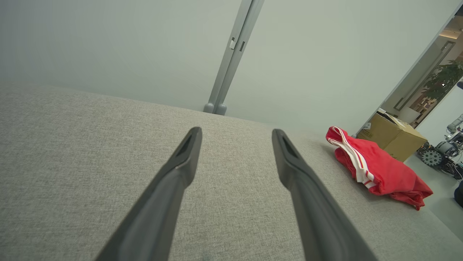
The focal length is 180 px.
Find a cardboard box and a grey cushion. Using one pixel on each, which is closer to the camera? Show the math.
Cardboard box: pixel (396, 137), depth ~ 94.1 cm
Grey cushion: pixel (89, 143), depth ~ 19.9 cm
Comparison: 19.9 < 94.1
Closer: grey cushion
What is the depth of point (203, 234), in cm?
16.4
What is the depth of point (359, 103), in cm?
95.6
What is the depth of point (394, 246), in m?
0.244
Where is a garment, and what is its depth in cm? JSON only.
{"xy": [388, 178], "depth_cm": 31.5}
